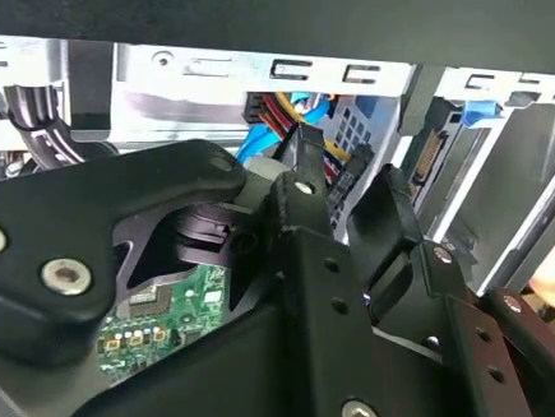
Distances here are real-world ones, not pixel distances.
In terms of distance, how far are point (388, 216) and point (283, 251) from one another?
0.053m

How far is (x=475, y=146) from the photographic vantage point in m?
0.211

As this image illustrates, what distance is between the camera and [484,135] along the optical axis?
207 millimetres

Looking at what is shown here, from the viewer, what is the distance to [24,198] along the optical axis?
0.080 meters

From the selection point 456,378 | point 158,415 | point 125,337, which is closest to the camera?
point 158,415

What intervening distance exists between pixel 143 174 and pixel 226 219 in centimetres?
2.3

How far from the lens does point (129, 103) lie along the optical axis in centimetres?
30.8

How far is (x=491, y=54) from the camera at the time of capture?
148mm

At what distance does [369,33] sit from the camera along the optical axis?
0.128 metres

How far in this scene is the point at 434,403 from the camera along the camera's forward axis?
0.082 m

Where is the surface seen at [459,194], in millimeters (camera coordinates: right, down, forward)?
(82, -6, 223)

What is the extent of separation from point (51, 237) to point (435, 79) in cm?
12.1

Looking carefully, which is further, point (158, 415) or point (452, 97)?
point (452, 97)

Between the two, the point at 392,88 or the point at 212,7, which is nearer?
the point at 212,7

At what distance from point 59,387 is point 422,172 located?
17.1 cm

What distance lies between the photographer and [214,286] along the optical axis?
424mm

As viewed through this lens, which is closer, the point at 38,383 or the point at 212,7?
the point at 38,383

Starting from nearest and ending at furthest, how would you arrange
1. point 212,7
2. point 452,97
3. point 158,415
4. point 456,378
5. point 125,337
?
1. point 158,415
2. point 456,378
3. point 212,7
4. point 452,97
5. point 125,337

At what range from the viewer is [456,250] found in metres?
0.294

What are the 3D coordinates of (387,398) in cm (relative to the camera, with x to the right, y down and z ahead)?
(1.5, 2.7, 7.0)

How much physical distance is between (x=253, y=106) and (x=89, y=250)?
99 millimetres

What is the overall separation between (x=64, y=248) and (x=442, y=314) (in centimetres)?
7.2

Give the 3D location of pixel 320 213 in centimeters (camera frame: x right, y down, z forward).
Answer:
(1.0, 0.1, 11.4)
